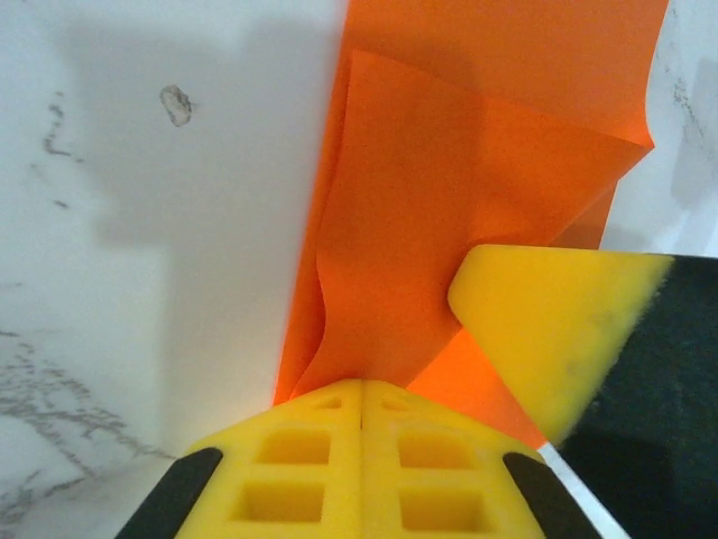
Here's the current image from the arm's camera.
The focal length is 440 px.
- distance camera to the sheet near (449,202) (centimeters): 9.0
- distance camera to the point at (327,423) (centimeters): 7.1
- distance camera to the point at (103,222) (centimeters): 6.0
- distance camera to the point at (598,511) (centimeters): 18.1
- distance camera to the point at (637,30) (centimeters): 11.3
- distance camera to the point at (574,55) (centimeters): 10.2
